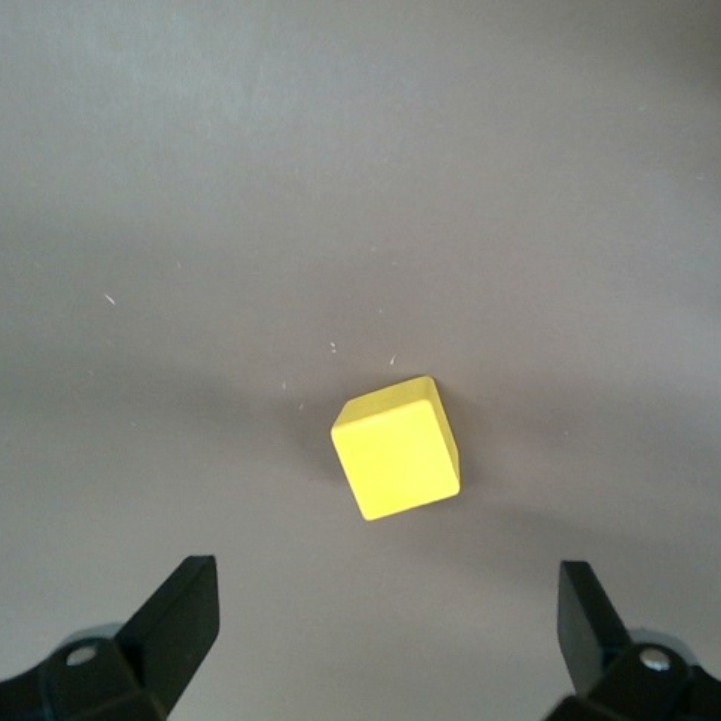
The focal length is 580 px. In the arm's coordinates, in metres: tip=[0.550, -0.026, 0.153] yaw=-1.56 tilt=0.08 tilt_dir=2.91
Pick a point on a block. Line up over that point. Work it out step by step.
Block: at (392, 439)
Where the gripper would land: (410, 447)
Offset right in the image ≈ -0.008 m
Offset up in the image ≈ 0.004 m
Image right, in the arm's axes = (cos(yaw), sin(yaw)) = (cos(-1.56), sin(-1.56)) = (0.011, -1.000)
Image up, in the arm's axes = (-sin(yaw), cos(yaw)) = (1.000, 0.011)
Move = offset right * image right + offset up * image up = -0.008 * (0.011, -1.000) + 0.004 * (1.000, 0.011) = (0.004, 0.008) m
Target = tip + move = (0.550, -0.026) + (0.004, 0.008) = (0.554, -0.018) m
Length of the move = sqrt(0.004^2 + 0.008^2) = 0.009 m
Already lined up (within 0.02 m)? 0.009 < 0.02, so yes
